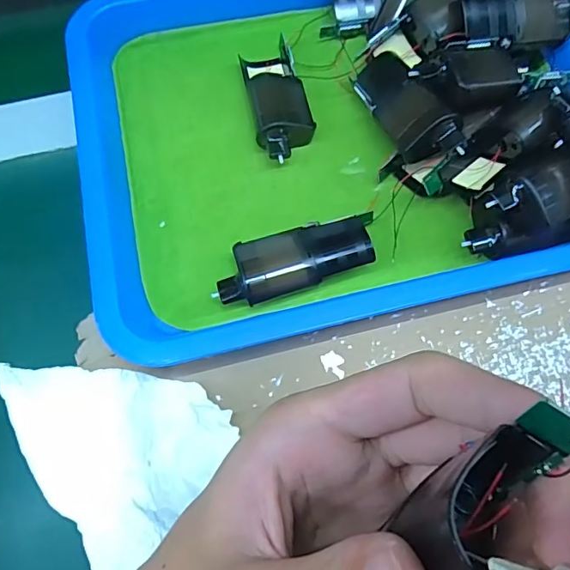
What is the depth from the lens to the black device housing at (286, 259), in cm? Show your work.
Opposite edges: (216, 283), (373, 244)
Real span across the line of sight ≈ 9.3 cm
Span in the image = √((373 − 216)² + (283 − 244)²) = 162 px
Focal length ≈ 500 px
Distance from the camera = focal length × real span / span in the image = 500 × 9.3 / 162 = 28.7 cm
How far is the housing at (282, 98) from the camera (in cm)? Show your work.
Opposite edges: (248, 60), (282, 164)
Real span across the line of sight ≈ 7.1 cm
Span in the image = √((282 − 248)² + (164 − 60)²) = 109 px
Distance from the camera = focal length × real span / span in the image = 500 × 7.1 / 109 = 32.6 cm
